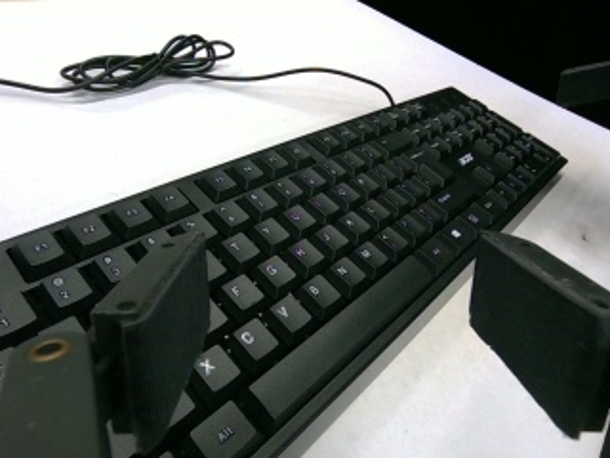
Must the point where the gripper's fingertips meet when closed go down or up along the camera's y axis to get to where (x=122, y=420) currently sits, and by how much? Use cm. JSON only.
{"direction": "down", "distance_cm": 2.4}

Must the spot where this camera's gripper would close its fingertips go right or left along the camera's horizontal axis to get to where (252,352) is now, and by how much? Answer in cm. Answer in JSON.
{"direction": "left", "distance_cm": 3.0}

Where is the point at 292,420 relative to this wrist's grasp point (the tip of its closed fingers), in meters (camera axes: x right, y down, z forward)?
(-0.015, 0.059, 0.031)

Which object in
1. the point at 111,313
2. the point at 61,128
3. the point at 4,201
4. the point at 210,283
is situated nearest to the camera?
the point at 111,313

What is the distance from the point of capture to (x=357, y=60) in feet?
1.44

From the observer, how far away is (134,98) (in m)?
0.29

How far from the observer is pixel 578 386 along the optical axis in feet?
0.22

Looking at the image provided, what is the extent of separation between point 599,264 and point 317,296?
22.5 centimetres

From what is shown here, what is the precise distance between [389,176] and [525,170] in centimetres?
13.1

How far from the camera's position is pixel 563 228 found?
0.31 metres

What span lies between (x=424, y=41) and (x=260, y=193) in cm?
44.2

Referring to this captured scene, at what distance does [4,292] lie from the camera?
14.7 cm

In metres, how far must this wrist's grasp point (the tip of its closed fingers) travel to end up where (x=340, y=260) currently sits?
0.08

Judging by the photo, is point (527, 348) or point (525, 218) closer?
point (527, 348)

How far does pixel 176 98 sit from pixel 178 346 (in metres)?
0.26

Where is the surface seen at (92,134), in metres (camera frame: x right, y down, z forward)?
(-0.128, -0.057, 0.249)

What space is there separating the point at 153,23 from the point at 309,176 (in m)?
0.26

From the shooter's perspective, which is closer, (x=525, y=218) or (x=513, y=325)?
(x=513, y=325)

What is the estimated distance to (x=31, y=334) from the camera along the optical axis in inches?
5.53

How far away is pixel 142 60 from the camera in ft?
0.99

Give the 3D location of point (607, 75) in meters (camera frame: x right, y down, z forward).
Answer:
(0.207, -0.105, 0.279)

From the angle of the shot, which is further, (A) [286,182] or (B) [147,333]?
(A) [286,182]

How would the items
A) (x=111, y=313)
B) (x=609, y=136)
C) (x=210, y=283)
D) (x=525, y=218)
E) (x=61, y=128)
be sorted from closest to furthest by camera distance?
1. (x=111, y=313)
2. (x=210, y=283)
3. (x=61, y=128)
4. (x=525, y=218)
5. (x=609, y=136)

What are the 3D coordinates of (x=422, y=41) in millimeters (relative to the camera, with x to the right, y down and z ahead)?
(155, -248, 543)

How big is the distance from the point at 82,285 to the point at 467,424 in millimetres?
166

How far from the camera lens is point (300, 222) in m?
0.21

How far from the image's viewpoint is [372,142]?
0.28m
